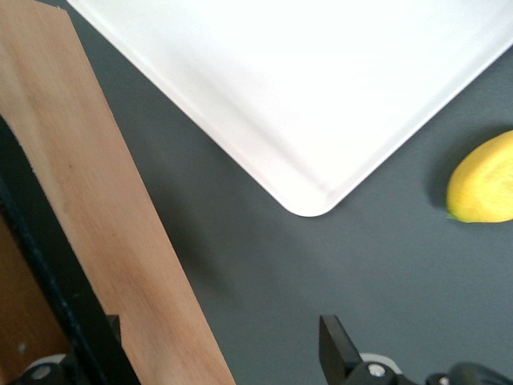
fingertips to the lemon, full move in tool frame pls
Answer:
Roughly 198 millimeters to the right, 57 millimeters up and 113 millimeters forward.
